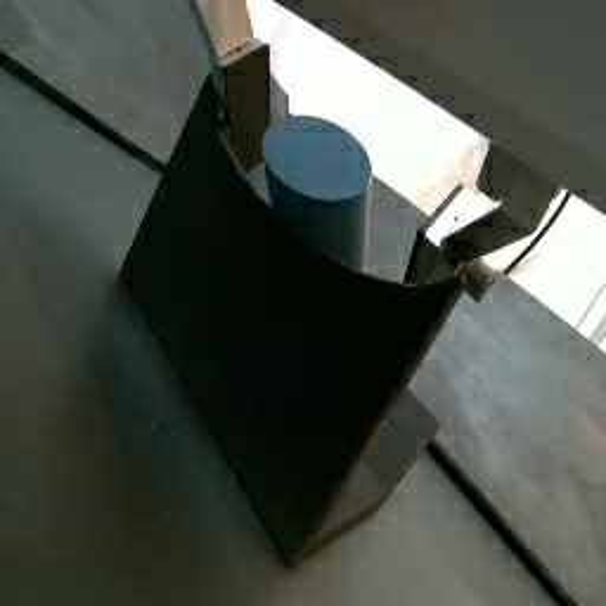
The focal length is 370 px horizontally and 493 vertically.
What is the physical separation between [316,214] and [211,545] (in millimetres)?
76

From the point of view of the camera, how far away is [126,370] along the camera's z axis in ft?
0.384

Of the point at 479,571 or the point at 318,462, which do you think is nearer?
the point at 318,462

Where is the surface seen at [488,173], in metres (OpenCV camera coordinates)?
(0.048, -0.024, 0.091)

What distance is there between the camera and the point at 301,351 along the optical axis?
0.361ft

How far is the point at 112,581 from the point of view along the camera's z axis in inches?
2.68

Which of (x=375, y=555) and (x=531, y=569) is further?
(x=531, y=569)

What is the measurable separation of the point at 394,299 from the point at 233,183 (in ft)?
0.222

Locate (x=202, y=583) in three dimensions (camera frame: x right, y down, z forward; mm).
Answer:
(-20, 46, 80)

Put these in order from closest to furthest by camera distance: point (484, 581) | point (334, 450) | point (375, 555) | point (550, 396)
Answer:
point (334, 450) → point (375, 555) → point (484, 581) → point (550, 396)

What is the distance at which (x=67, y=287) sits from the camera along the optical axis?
127 millimetres

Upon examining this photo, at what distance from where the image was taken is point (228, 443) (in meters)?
0.120

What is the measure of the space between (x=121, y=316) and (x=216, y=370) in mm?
42

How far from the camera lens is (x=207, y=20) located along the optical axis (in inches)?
5.03

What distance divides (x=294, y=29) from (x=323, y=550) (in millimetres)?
821

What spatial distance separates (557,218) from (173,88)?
0.484 m

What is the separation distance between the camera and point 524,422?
308mm

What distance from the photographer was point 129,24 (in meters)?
0.355

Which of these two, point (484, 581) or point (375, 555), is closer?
point (375, 555)

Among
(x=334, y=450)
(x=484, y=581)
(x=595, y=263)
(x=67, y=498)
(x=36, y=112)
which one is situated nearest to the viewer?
(x=67, y=498)

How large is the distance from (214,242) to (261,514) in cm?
7.1

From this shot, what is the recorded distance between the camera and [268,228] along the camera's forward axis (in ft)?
0.399

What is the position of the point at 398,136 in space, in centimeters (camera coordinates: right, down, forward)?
(17.0, -20.9, 60.8)
